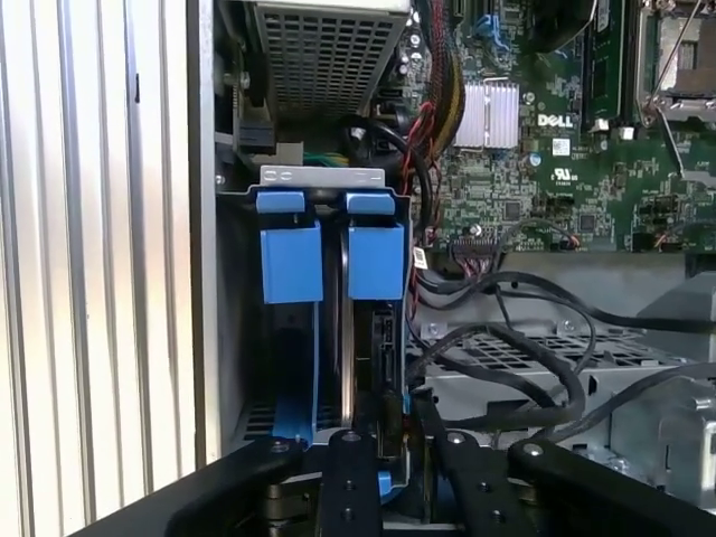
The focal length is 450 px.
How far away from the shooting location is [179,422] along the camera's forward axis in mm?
299

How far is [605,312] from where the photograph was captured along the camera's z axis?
1.103ft

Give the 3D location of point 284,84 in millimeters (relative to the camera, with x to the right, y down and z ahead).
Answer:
(-34, -90, 209)

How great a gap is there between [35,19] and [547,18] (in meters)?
0.314

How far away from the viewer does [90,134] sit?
28.1 centimetres

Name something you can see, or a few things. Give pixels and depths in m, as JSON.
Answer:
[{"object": "disk", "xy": [377, 337], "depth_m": 0.167}, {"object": "dark plug", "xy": [388, 413], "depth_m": 0.156}]

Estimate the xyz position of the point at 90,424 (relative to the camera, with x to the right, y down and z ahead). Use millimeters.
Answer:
(-177, 99, 290)

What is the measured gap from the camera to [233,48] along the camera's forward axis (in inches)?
6.36

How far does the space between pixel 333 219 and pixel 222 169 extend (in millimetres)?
44

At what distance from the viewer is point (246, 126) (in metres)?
0.167

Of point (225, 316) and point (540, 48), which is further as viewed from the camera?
point (540, 48)

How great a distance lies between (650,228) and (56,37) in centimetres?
42.5

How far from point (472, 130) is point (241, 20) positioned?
181 mm

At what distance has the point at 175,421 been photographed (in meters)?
0.298

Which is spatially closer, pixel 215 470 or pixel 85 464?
pixel 215 470

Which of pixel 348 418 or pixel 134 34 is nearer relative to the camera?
pixel 348 418

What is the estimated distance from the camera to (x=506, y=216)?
1.007ft

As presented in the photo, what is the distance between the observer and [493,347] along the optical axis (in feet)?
0.921
